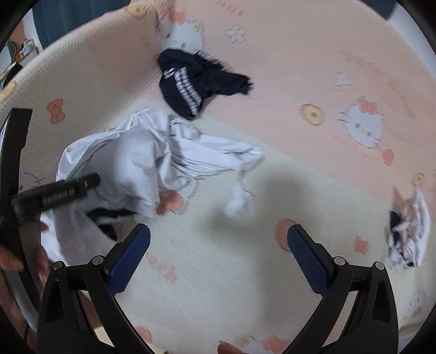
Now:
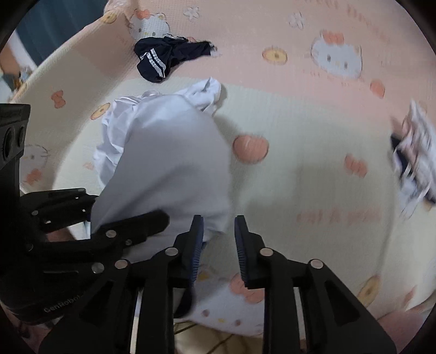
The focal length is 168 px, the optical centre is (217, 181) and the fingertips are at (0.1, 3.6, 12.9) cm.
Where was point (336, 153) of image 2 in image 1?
[350, 235]
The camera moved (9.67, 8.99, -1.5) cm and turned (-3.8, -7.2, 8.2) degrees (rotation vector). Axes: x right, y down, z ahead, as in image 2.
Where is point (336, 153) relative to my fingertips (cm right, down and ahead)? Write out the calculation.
Match in image 1: (350, 235)
Lens distortion: too large to triangulate
Estimated depth ≈ 19.9 cm
Right of the camera ≈ 17.5 cm
Down from the camera ≈ -4.2 cm
From the fingertips = (right, down, depth) - fingertips = (17.5, -4.2, 19.9) - (0.1, 3.6, 12.9) = (17.4, -7.8, 7.0) cm
Between the fingers? no
